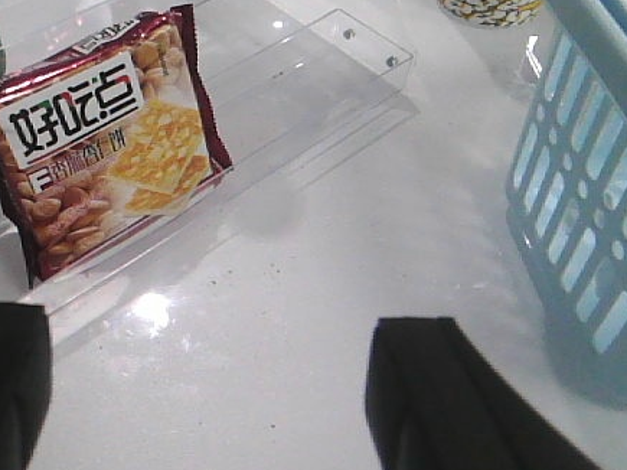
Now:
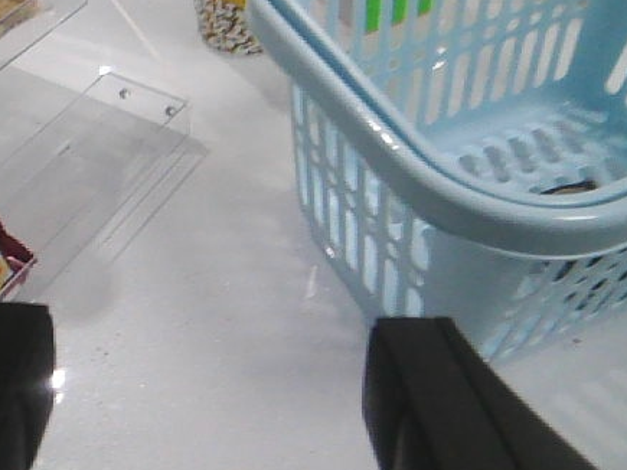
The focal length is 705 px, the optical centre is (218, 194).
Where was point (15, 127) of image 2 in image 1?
[235, 42]
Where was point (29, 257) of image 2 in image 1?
[228, 164]
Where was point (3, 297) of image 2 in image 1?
[196, 194]
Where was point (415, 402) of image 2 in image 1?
on the gripper
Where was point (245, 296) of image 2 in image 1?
[427, 259]
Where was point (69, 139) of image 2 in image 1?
[284, 65]
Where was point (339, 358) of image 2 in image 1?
[511, 346]
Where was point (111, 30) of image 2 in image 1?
out of view
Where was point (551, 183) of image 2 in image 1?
out of view
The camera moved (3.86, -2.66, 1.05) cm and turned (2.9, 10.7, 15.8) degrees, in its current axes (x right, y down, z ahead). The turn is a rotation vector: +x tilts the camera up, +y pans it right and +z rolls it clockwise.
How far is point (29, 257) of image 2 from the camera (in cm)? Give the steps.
Same point in image 1: (228, 164)
Lens distortion: small
Corrected for the turn = (228, 164) rotated by (-2.9, -10.7, -15.8) degrees = (93, 216)
Disparity in x = 93 - 29 = 64 px
Pixels from centre = 93 - 218 = -125 px
Depth = (focal length * move right - pixels from centre * move ahead) / disparity = (705 * 3.86 - (-125) * 1.05) / 64 = (2721.3 - (-131.25)) / 64 = 2852.55 / 64 = 44.6 cm
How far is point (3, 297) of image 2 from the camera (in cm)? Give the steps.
Same point in image 1: (196, 194)
Lens distortion: small
Corrected for the turn = (196, 194) rotated by (-2.9, -10.7, -15.8) degrees = (69, 254)
Disparity in x = 69 - 3 = 66 px
Pixels from centre = 69 - 218 = -149 px
Depth = (focal length * move right - pixels from centre * move ahead) / disparity = (705 * 3.86 - (-149) * 1.05) / 66 = (2721.3 - (-156.45)) / 66 = 2877.75 / 66 = 43.6 cm
